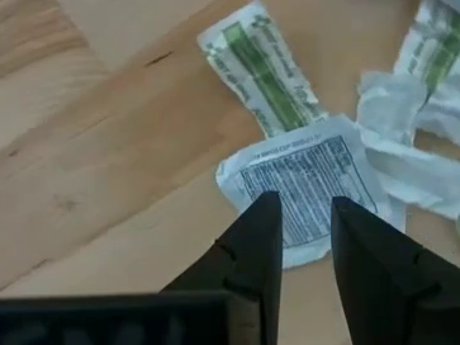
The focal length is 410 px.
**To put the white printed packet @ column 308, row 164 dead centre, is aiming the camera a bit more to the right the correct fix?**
Yes

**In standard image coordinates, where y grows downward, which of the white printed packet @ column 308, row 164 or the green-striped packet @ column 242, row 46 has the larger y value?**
The white printed packet

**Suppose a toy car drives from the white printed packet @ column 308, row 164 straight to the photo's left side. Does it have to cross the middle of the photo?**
Yes

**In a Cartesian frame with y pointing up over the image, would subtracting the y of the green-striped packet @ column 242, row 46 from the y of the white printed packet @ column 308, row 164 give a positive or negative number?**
Negative

